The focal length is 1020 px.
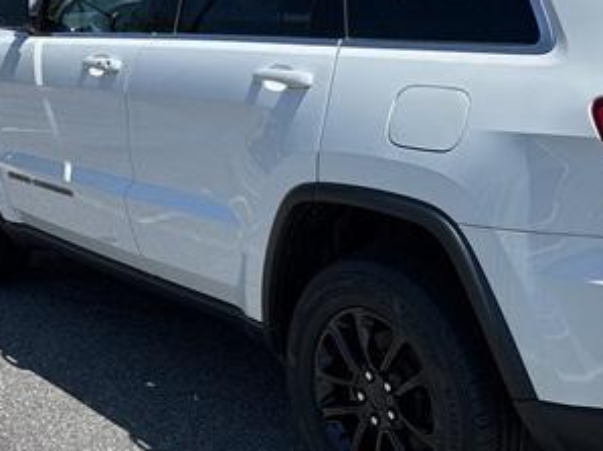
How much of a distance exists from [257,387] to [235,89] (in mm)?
1331

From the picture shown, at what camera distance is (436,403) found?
8.70 feet

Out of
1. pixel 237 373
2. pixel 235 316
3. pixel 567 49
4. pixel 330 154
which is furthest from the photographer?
pixel 237 373

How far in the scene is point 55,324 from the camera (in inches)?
186

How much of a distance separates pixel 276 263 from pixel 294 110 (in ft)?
1.58

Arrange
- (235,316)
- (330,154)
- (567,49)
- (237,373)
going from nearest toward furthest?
(567,49), (330,154), (235,316), (237,373)

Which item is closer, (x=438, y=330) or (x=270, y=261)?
(x=438, y=330)

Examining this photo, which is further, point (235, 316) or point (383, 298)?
point (235, 316)

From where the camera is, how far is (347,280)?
2844 mm

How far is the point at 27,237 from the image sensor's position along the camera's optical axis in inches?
183

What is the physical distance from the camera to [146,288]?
3869 mm

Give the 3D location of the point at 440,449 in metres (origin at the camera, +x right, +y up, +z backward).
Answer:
(0.37, -0.60, -2.68)

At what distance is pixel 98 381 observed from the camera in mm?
4111

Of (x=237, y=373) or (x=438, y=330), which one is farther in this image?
(x=237, y=373)

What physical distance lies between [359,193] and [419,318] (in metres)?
0.37

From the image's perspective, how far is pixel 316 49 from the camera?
2.96m

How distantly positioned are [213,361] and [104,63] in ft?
4.21

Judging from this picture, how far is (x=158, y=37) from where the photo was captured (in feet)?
12.0

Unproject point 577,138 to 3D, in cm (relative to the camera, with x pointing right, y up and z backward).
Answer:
(62, 20, -224)

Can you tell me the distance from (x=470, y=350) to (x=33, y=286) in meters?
3.22

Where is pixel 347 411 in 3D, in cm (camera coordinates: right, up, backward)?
(14, -55, -302)

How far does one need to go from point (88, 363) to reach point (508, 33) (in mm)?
2495

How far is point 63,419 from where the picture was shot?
378cm
